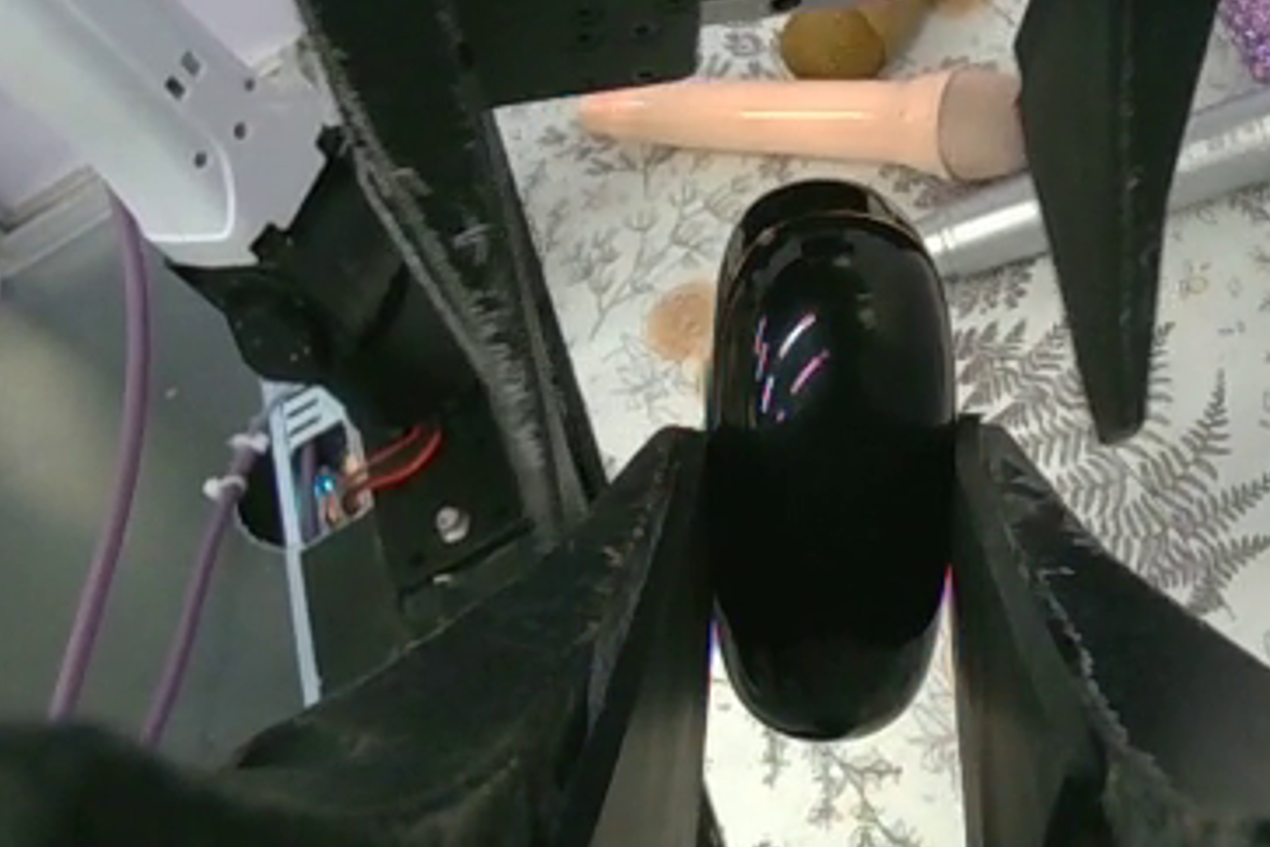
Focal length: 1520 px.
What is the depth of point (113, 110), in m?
0.502
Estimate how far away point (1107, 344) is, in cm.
23.9
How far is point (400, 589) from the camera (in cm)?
61.6
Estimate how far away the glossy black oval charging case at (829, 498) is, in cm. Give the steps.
Actual size ≈ 5.3 cm
Edge pixels: (829, 183), (829, 736)
Size in pixels = 736 - 183 = 553 px
Distance from the camera = focal length · actual size / size in pixels = 1520 · 5.3 / 553 = 14.6 cm
